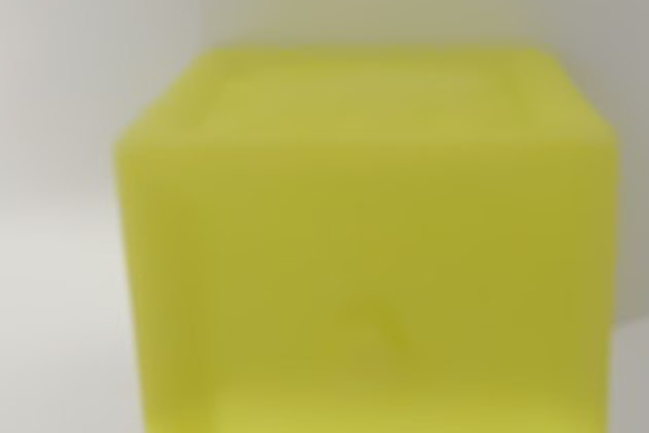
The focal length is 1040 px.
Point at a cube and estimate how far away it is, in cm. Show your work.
Location: (371, 231)
Opposite edges: (134, 309), (610, 309)
Apparent size = 610 - 134 = 476 px
Real size ≈ 5.3 cm
Depth = focal length × real size / apparent size = 1040 × 5.3 / 476 = 11.6 cm
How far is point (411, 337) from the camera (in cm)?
11.8
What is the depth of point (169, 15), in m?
0.158
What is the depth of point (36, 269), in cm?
17.0
